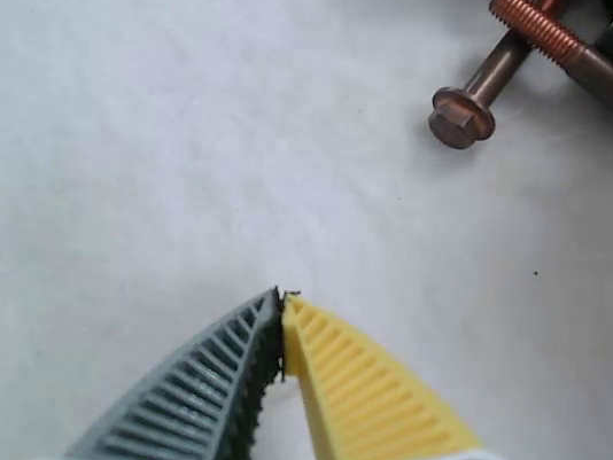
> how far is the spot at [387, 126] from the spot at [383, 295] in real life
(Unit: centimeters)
Around 5.5 cm.
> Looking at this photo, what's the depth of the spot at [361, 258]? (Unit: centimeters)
Somewhere near 15.7 cm.
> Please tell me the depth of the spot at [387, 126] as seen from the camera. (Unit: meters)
It's about 0.167 m away.
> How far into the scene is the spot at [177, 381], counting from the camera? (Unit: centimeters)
10.0 cm, roughly.
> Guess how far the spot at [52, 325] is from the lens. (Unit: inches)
Around 6.8 in.
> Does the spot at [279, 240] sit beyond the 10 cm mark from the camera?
yes
